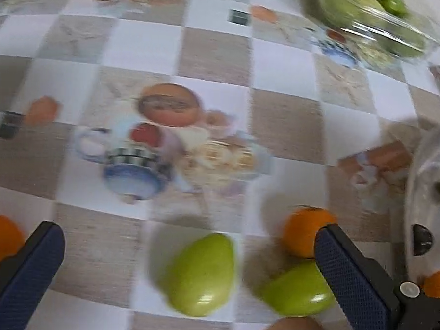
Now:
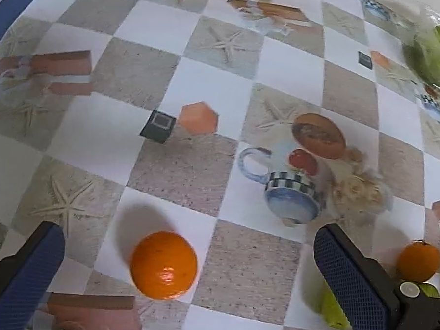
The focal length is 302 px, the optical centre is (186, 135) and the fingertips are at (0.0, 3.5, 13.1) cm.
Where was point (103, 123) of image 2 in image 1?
out of view
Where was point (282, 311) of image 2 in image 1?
[126, 294]
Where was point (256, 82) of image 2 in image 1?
[101, 65]
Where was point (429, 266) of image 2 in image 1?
[312, 236]
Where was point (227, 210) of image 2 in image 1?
[64, 193]
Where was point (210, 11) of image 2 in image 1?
[69, 8]
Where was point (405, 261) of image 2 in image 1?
[290, 233]
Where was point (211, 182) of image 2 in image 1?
[49, 168]
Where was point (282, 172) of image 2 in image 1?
[120, 149]
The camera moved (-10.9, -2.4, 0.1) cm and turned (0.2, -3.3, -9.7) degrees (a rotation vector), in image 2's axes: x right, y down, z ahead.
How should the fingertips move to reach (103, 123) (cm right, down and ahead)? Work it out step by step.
In image 1: out of view, so can't triangulate
Estimated depth ≈ 22.1 cm
Right of the camera ≈ -6.3 cm
Down from the camera ≈ -1.0 cm
Offset = (right, down, depth) − fingertips = (-6.3, -1.0, 22.1) − (0.0, 3.5, 13.1) = (-6.3, -4.5, 9.0) cm
Would closing now pinch that exact spot? no
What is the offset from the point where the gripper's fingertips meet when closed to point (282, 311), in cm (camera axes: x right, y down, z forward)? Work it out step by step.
In image 1: (126, 294)
Lens distortion: too large to triangulate
Estimated depth ≈ 17.2 cm
Right of the camera ≈ 6.5 cm
Down from the camera ≈ 11.9 cm
Offset = (right, down, depth) − fingertips = (6.5, 11.9, 17.2) − (0.0, 3.5, 13.1) = (6.5, 8.4, 4.1) cm
Would closing now pinch that exact spot? no
